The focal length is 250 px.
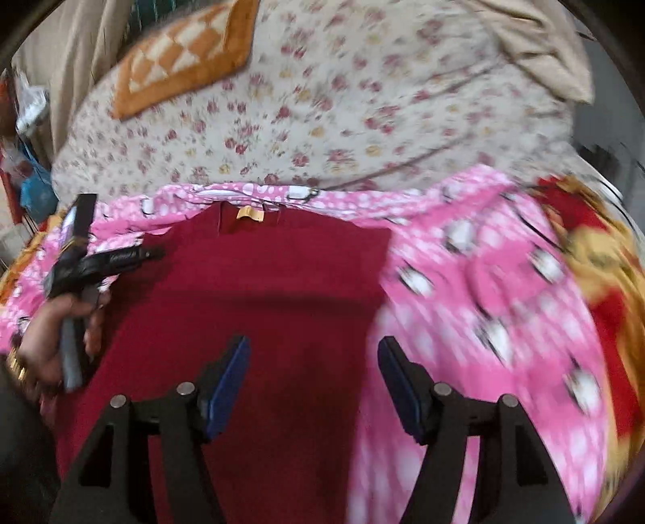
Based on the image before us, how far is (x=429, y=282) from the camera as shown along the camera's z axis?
0.796 ft

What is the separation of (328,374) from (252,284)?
13.3 centimetres

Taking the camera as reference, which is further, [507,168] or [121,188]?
[121,188]

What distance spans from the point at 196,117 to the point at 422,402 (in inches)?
21.93

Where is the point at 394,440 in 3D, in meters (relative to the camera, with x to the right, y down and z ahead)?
(0.054, 0.108, 0.128)

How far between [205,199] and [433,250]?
36.4cm

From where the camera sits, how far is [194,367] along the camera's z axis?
19.0 cm

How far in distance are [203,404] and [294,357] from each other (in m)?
0.126

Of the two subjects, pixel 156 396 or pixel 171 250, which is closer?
pixel 156 396

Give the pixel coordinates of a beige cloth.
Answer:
(536,44)

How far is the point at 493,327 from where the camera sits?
189 mm

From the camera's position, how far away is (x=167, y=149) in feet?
1.355

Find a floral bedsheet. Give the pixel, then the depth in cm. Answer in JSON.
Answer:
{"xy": [322, 120], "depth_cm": 35.7}

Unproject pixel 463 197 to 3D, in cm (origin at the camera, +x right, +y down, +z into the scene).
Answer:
(22.7, -11.7, 30.6)

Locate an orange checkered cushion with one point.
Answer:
(181, 60)

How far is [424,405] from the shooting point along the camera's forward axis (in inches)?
2.56

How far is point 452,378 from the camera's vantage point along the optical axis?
0.515 ft

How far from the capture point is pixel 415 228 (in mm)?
315

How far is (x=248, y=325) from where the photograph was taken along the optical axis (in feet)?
0.715

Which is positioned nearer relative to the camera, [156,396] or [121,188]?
[156,396]
